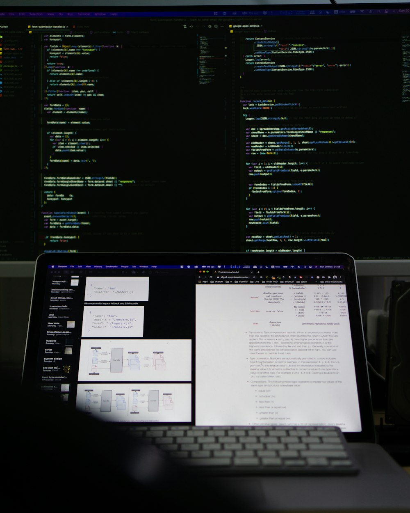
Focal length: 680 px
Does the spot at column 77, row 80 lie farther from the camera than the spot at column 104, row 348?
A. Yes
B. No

A

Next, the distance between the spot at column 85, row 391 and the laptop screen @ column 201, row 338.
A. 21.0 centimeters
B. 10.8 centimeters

B

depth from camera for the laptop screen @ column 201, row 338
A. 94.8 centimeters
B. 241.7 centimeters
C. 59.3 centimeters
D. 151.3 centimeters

C

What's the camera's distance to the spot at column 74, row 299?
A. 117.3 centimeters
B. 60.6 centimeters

B

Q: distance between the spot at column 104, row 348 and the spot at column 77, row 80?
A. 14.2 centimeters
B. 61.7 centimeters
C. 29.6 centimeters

C

